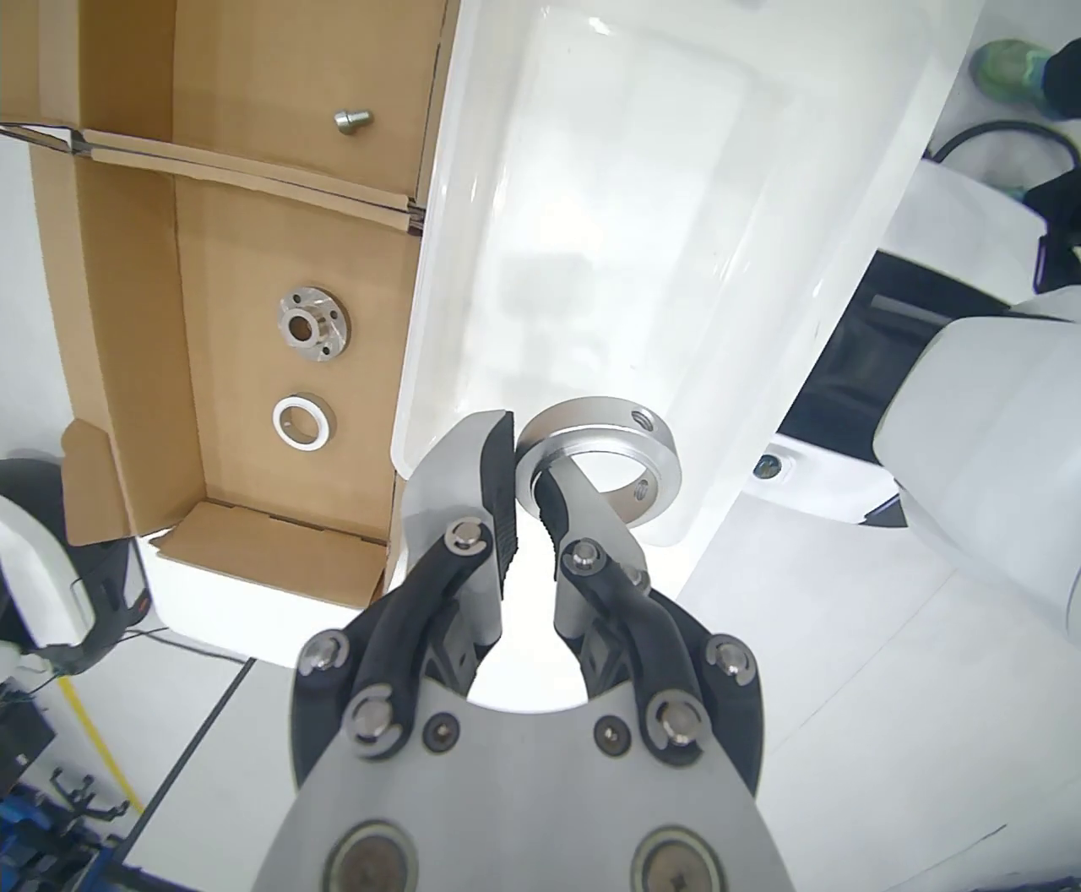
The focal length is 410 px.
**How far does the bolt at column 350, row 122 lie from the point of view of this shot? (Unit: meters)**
0.246 m from the camera.

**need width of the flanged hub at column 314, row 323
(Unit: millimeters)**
59 mm, roughly.

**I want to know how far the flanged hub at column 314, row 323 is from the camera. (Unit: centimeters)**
Close to 29.4 cm.

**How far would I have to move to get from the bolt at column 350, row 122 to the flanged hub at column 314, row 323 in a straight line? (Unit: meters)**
0.132 m

